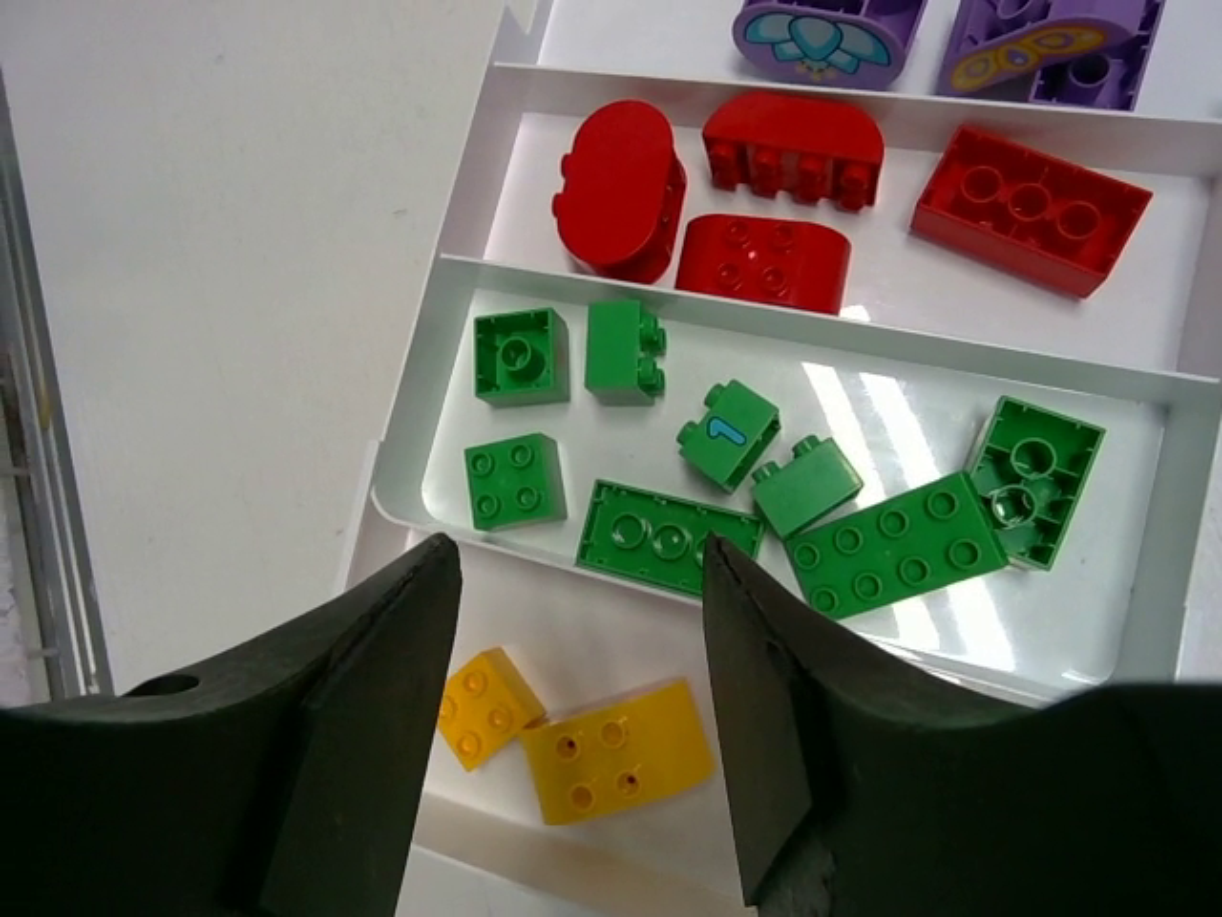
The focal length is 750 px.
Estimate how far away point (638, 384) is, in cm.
26.4
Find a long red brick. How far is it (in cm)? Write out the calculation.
Location: (1032, 207)
Edge pixels: (930, 179), (1124, 248)
Span in pixels = sqrt((1124 - 930)^2 + (248 - 179)^2) = 206 px
True span ≈ 6.5 cm
Distance = focal length * true span / span in pixels = 750 * 6.5 / 206 = 23.7 cm
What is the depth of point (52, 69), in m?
0.40
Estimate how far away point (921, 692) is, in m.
0.07
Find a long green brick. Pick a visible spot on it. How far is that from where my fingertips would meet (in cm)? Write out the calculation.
Where the fingertips would meet: pixel (579, 553), depth ≈ 14.9 cm
Long green brick: pixel (898, 545), depth ≈ 23.8 cm
Ahead = object depth - fingertip depth = 23.8 - 14.9 = 8.9 cm
Right of the fingertips ≈ 9.8 cm
Down from the fingertips ≈ 0.8 cm
Straight-line distance = sqrt(ahead^2 + right^2 + down^2) = sqrt(8.9^2 + 9.8^2 + 0.8^2) = 13.3 cm
